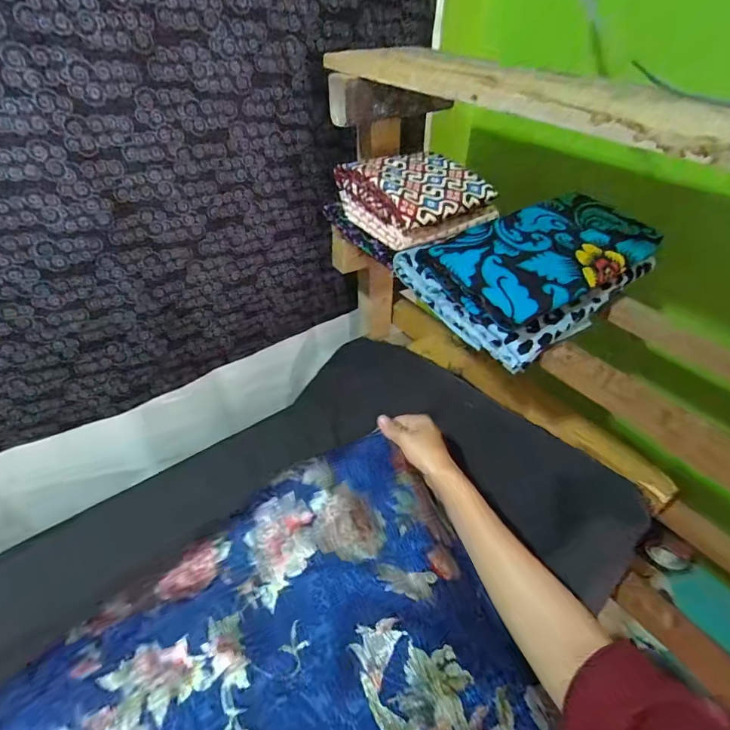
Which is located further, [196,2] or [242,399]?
[242,399]

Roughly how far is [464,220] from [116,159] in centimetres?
44.1

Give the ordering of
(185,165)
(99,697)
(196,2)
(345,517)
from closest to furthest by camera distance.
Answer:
(99,697), (345,517), (196,2), (185,165)

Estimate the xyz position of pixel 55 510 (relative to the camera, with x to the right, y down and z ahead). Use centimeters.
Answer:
(-53.0, 24.8, 73.5)

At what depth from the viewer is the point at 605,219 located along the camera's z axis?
524mm

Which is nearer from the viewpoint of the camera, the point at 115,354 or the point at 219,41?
the point at 219,41

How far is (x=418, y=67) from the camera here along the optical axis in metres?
0.485

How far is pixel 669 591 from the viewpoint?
73.1 centimetres

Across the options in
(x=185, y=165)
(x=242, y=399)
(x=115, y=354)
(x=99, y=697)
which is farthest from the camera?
(x=242, y=399)

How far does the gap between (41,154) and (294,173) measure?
1.055 feet

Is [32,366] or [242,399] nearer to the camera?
[32,366]

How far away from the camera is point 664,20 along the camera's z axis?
1.501ft

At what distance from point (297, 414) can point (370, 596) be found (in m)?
0.355

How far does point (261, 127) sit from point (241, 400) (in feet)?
1.590

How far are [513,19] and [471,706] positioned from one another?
35.65 inches

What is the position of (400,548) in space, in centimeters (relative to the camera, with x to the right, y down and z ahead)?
(3.5, 18.2, 42.4)

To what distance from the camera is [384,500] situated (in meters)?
0.462

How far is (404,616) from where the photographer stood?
374 millimetres

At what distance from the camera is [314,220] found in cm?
73.5

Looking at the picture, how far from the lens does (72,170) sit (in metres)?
0.490

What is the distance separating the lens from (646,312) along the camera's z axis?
1.671 feet

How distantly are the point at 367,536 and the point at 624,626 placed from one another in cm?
34.3

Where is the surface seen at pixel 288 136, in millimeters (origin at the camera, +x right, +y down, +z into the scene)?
(-112, -337, 630)
